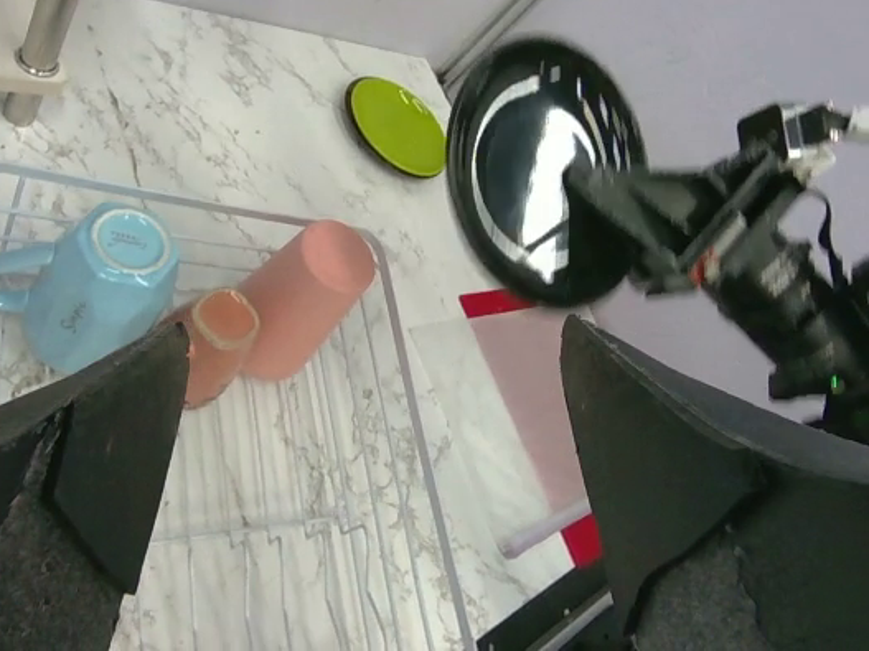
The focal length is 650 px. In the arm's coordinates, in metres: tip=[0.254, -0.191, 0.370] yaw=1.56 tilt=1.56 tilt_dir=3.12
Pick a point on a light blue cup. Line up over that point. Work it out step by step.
Light blue cup: at (101, 289)
Spot straight below the gripper: (28, 598)
Offset right in the picture ~ -0.031 m (measured parallel to the ground, though from here the point appears right of the landing spot)
Offset up in the picture ~ 0.140 m
Picture right, in the arm's axes = (cos(yaw), sin(yaw)) = (cos(1.56), sin(1.56)) = (0.011, 1.000)
Picture up, in the arm's axes = (-sin(yaw), cos(yaw)) = (-1.000, 0.011)
Move = offset right * picture right + offset up * picture up = -0.031 * (0.011, 1.000) + 0.140 * (-1.000, 0.011) = (-0.140, -0.029) m
Target = tip + move = (0.254, -0.191) + (-0.140, -0.029) = (0.114, -0.220) m
Distance to move = sqrt((-0.140)**2 + (-0.029)**2) = 0.143 m
Already lined up (within 0.02 m)? 0.143 >= 0.02, so no
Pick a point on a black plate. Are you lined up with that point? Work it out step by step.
Black plate: at (538, 107)
Spot straight below the gripper: (28, 598)
Offset right in the picture ~ 0.131 m
Offset up in the picture ~ 0.208 m
Picture right, in the arm's axes = (cos(yaw), sin(yaw)) = (cos(1.56), sin(1.56)) = (0.011, 1.000)
Picture up, in the arm's axes = (-sin(yaw), cos(yaw)) = (-1.000, 0.011)
Move = offset right * picture right + offset up * picture up = 0.131 * (0.011, 1.000) + 0.208 * (-1.000, 0.011) = (-0.207, 0.133) m
Target = tip + move = (0.254, -0.191) + (-0.207, 0.133) = (0.047, -0.058) m
Distance to move = sqrt((-0.207)**2 + 0.133**2) = 0.246 m
Lined up (within 0.02 m)? 0.246 >= 0.02, so no
